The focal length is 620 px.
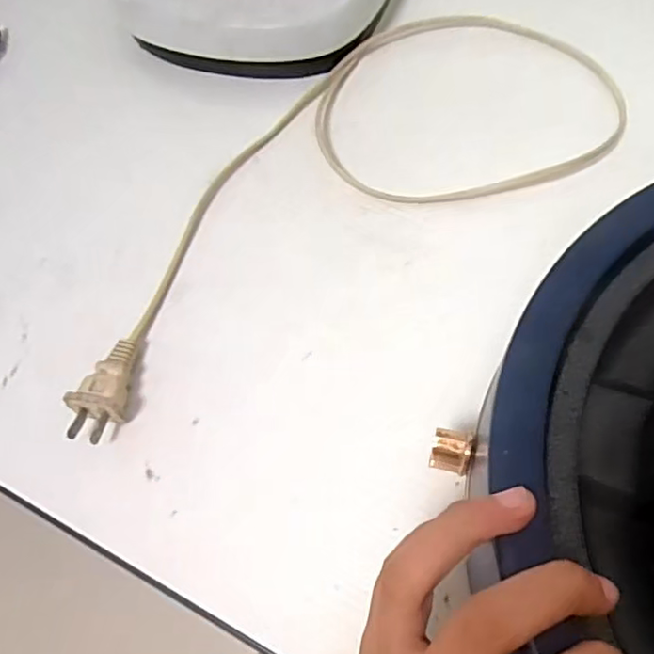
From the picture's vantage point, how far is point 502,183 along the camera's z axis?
14.52 inches

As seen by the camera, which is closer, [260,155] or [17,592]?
[260,155]

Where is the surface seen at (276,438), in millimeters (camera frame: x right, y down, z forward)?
(-25, 55, 302)

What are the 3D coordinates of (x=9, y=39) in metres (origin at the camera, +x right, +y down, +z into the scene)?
(-0.224, -0.203, 0.466)

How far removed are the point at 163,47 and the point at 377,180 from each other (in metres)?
0.170

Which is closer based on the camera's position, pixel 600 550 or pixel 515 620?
pixel 515 620

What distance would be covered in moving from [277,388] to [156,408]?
0.200ft

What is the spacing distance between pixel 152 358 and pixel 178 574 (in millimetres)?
112

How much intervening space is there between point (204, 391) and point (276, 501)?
0.221 feet

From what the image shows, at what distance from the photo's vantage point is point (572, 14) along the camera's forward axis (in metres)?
0.471

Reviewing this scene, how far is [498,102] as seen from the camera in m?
0.402

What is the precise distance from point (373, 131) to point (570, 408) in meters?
0.246

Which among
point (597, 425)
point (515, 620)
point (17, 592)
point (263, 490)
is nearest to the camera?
point (515, 620)

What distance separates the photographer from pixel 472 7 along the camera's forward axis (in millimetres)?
477

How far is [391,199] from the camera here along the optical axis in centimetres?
36.9

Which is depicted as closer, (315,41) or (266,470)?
(266,470)

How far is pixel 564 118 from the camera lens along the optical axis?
0.383 m

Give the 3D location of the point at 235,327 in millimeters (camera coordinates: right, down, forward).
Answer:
(-48, 1, 332)

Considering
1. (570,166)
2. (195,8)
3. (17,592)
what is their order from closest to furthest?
(570,166), (195,8), (17,592)

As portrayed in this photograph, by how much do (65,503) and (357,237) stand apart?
204 mm

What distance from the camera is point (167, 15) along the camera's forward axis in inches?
16.15

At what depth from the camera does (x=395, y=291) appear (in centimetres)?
33.8

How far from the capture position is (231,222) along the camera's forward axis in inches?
14.48
